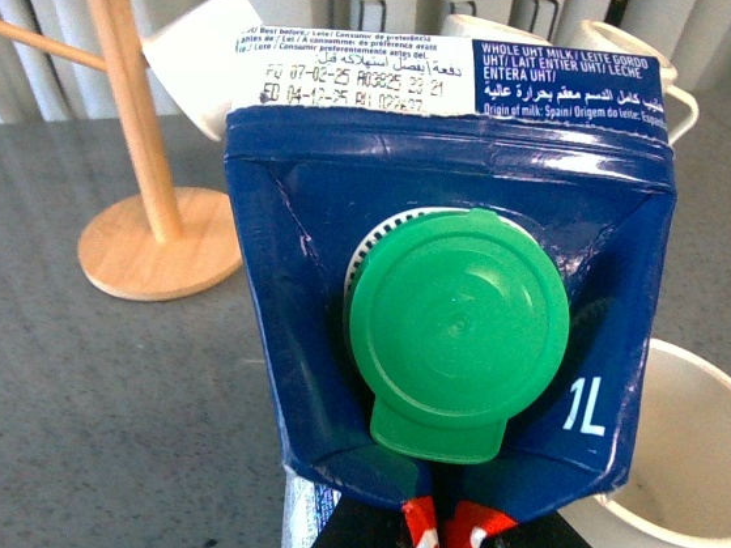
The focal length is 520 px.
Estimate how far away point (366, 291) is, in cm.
7.0
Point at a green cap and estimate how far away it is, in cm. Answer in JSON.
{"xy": [453, 331], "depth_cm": 7.0}
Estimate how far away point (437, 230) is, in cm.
6.9
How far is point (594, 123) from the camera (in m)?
0.077
